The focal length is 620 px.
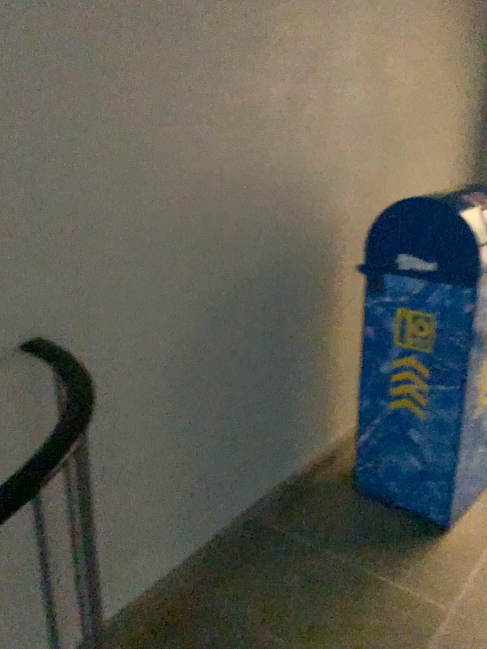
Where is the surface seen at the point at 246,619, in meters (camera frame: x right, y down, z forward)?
(0.01, 0.82, 1.75)

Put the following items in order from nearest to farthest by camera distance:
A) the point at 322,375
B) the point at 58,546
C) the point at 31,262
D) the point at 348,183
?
the point at 31,262 < the point at 58,546 < the point at 348,183 < the point at 322,375

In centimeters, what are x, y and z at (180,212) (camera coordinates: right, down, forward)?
(-16, -28, 155)

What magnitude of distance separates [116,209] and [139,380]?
1.44 ft

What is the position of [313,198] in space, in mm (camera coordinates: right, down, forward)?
(227, -410, 2028)

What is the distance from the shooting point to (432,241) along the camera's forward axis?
6.21 feet

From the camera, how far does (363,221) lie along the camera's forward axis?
92.2 inches

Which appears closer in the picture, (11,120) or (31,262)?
(11,120)

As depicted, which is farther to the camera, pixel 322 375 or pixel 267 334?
pixel 322 375

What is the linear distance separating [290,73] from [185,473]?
3.90 feet

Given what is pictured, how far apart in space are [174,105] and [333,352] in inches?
47.6

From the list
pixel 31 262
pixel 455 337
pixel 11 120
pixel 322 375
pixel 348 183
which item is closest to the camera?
pixel 11 120

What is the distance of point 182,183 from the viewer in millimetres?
1539

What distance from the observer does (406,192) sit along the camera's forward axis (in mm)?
2578

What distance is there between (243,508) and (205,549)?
0.64 feet

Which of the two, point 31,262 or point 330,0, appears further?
point 330,0

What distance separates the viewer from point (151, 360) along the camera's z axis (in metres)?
1.59

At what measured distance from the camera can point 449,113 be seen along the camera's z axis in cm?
276

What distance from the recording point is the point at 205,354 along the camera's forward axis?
5.79 feet

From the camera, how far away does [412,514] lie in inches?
86.4

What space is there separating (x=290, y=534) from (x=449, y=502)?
21.3 inches

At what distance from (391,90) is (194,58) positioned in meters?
1.06

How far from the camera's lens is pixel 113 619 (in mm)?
1679
